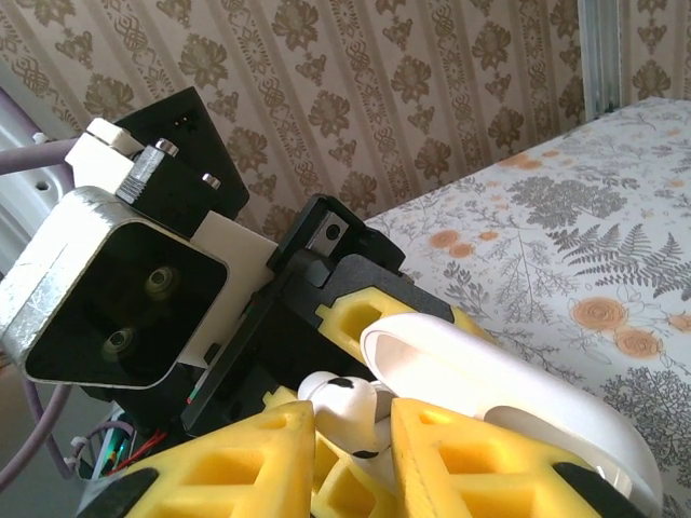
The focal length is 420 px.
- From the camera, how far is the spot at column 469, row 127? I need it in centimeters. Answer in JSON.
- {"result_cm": 72.3}
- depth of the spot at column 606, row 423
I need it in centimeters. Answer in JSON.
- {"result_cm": 6.8}
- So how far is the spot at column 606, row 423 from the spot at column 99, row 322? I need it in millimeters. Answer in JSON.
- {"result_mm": 104}
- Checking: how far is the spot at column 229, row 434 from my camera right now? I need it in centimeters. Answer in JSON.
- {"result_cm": 7.4}
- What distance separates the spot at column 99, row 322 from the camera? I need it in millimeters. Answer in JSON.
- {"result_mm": 96}
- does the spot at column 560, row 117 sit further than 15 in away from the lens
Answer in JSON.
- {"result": true}
